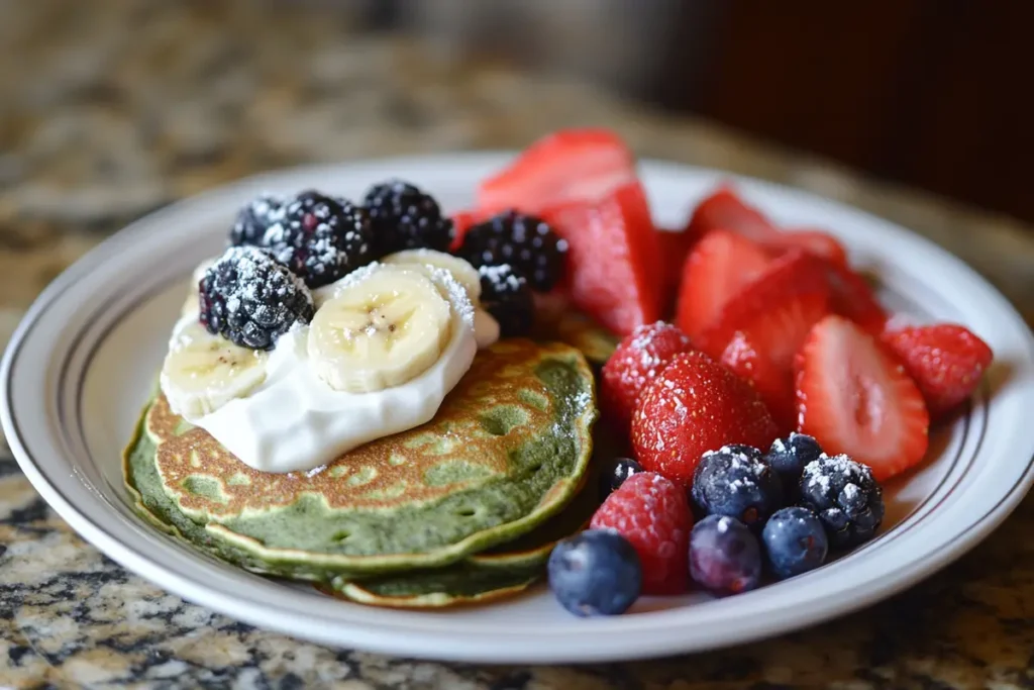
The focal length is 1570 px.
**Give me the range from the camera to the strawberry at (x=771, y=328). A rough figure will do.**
Looks like 365 millimeters.

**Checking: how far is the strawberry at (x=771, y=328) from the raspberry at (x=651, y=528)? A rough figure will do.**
Somewhere around 82 millimeters.

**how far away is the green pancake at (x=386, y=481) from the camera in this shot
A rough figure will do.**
I'd say 312 millimeters.

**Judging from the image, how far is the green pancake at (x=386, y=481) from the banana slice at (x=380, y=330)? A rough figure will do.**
Roughly 32 millimeters in a straight line.

